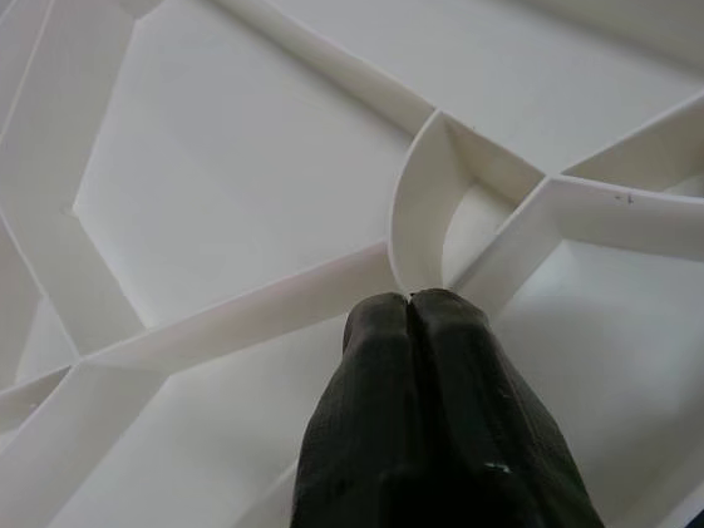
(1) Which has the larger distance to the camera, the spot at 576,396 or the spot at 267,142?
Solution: spot at 267,142
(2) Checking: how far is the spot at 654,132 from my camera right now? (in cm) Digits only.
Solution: 9.6
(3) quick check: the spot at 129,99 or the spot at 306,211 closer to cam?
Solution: spot at 306,211
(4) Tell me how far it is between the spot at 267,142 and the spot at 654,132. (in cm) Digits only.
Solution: 10.1
